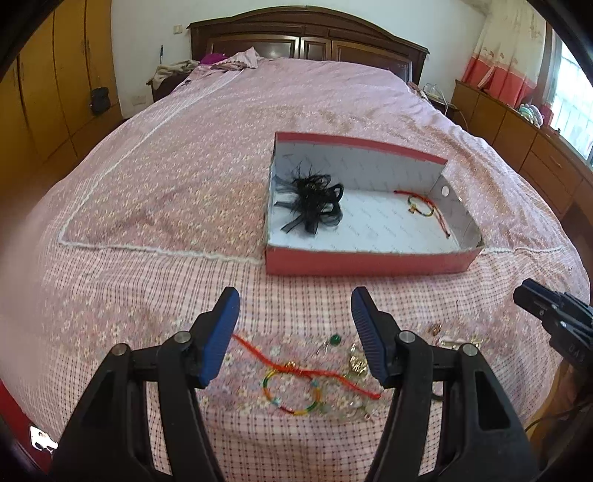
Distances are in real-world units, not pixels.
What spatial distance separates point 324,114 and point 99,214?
572mm

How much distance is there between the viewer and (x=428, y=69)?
1436mm

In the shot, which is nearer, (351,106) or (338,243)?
(338,243)

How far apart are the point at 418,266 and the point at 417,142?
481 mm

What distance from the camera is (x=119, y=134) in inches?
19.19

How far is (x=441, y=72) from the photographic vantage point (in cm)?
143.7

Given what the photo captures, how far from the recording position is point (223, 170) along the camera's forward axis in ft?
1.120

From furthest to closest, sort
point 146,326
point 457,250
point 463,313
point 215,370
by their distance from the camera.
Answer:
1. point 457,250
2. point 463,313
3. point 146,326
4. point 215,370

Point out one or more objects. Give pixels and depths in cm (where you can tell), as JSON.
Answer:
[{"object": "red-cord beaded bracelet", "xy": [296, 389]}, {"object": "green-bead earring", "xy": [334, 339], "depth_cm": 19.0}, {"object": "red box", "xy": [366, 261], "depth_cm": 20.7}, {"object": "black feathery hair bow", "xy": [312, 204], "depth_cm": 26.3}]

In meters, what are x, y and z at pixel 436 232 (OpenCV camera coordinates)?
(0.212, -0.007, 0.288)

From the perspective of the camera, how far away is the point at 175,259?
230 mm

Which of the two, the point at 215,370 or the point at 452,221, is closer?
the point at 215,370

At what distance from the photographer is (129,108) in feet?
5.223

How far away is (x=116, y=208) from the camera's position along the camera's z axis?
0.269m

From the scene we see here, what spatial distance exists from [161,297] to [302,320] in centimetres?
14.1

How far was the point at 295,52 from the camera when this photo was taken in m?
1.337

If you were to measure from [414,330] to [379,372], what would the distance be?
0.534ft

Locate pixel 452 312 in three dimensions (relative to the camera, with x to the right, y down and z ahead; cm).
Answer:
(18.4, 8.7, 20.4)
